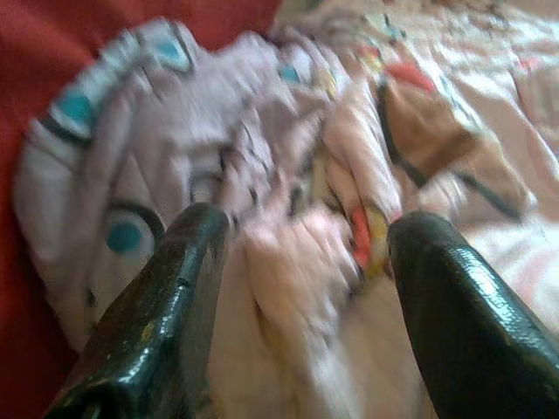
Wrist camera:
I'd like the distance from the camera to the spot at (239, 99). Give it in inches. 13.5 in
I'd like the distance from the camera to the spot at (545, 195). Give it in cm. 34.5 cm
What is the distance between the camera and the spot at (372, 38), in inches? 27.5 in
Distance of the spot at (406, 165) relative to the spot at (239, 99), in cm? 16.9 cm
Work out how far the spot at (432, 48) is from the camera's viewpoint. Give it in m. 0.676 m
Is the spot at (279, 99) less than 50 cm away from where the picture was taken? yep
